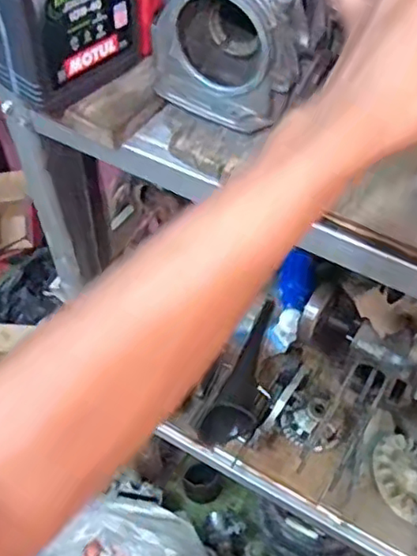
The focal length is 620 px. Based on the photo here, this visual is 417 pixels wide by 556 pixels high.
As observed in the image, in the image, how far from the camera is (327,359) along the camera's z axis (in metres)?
1.040

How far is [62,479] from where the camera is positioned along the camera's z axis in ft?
0.950

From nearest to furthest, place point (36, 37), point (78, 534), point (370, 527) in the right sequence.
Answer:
point (36, 37)
point (370, 527)
point (78, 534)

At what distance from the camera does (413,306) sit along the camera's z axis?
0.868m

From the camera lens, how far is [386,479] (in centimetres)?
85.4

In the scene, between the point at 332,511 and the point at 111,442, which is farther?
the point at 332,511

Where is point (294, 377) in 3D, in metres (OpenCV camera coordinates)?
(0.140, 0.161, 0.994)

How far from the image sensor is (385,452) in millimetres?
873

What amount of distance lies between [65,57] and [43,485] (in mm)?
336

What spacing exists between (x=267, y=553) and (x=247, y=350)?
1.722 ft

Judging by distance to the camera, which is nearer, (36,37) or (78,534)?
(36,37)

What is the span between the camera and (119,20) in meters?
0.504

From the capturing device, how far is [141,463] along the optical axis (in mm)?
1361

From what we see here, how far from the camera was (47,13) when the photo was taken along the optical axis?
0.450m

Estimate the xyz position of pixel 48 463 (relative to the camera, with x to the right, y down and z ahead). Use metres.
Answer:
(-0.072, 0.084, 0.280)

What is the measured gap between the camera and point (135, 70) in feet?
1.808

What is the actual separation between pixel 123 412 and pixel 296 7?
0.337m

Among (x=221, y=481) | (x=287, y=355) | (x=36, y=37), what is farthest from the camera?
(x=221, y=481)

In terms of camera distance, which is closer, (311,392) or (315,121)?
(315,121)

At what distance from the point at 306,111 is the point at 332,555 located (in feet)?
3.628

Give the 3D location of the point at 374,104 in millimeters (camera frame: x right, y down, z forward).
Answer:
(86, -89, 313)

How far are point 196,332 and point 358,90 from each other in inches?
5.91
